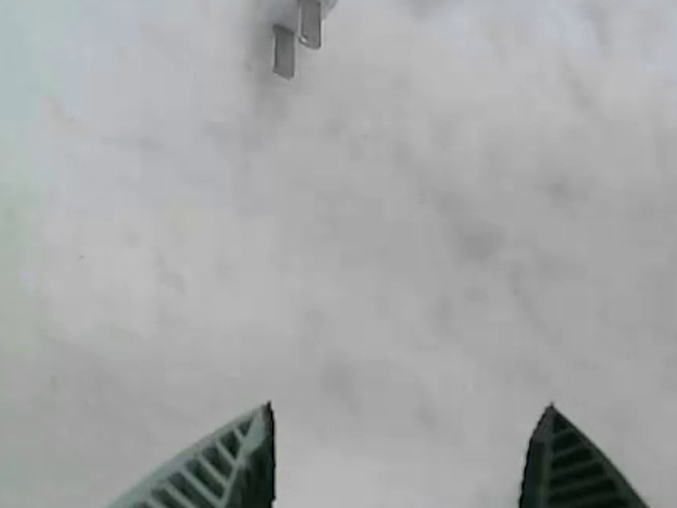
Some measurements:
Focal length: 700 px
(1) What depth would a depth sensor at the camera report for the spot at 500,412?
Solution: Approximately 17.5 cm.
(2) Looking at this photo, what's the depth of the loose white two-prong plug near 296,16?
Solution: It's 18.3 cm away.
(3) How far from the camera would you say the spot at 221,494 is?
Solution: 10.2 cm, roughly.
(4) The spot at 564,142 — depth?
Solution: 18.6 cm or so.
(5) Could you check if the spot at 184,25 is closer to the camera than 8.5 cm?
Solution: No
